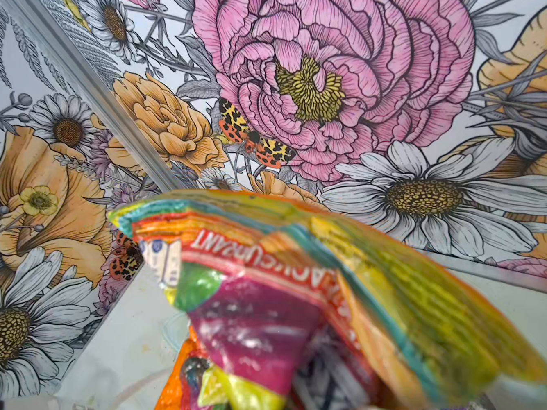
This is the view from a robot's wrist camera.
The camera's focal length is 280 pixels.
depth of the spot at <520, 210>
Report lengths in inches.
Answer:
approximately 14.4 in
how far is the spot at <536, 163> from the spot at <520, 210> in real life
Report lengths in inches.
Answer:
approximately 3.1 in
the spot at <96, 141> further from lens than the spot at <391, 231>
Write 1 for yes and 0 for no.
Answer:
1
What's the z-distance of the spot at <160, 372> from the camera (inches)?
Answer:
approximately 20.4 in
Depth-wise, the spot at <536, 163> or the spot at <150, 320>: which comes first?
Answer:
the spot at <536, 163>
